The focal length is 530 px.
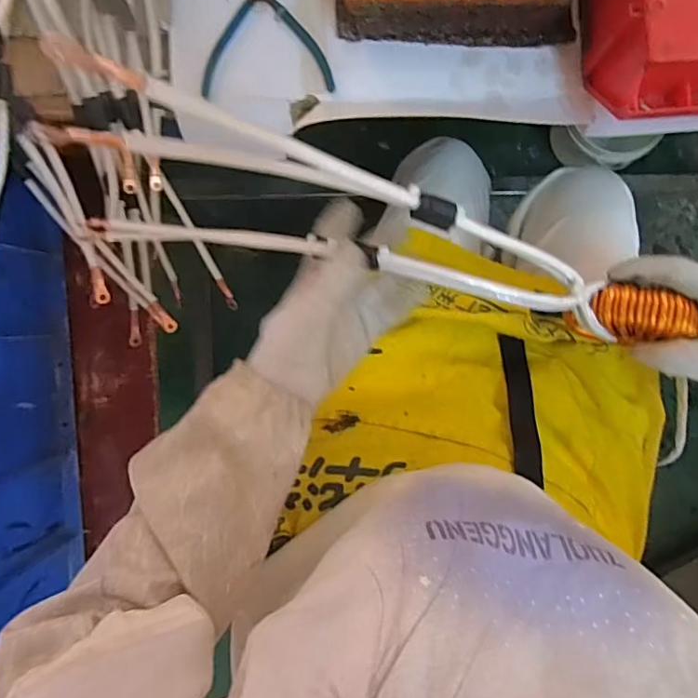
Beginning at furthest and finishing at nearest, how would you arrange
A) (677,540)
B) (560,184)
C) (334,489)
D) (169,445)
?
(677,540) → (560,184) → (334,489) → (169,445)

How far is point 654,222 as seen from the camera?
3.880 ft

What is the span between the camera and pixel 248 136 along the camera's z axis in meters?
0.277

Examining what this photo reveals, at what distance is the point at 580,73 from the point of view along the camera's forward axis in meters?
0.471

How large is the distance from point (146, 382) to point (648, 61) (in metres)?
0.606

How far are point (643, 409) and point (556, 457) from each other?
0.113 m

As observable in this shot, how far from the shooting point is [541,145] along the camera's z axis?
1194mm

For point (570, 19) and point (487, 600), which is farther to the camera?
point (570, 19)

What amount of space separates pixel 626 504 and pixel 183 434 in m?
0.380

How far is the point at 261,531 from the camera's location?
38.0cm

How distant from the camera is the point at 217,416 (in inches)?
14.54

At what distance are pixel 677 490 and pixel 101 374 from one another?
1.248 meters

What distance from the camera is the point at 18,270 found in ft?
1.921

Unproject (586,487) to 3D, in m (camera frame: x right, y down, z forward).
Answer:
(0.206, 0.116, 0.451)

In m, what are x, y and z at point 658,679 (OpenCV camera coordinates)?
(0.138, 0.144, 0.239)

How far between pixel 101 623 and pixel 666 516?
1.317 metres

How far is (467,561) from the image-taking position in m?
0.264

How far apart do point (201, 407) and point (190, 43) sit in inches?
14.53

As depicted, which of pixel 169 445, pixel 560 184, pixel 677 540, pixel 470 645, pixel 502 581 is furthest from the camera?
pixel 677 540

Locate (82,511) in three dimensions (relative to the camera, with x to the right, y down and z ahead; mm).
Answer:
(-298, 178, 673)

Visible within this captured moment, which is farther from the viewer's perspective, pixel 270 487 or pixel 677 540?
pixel 677 540

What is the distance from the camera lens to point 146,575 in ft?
1.168
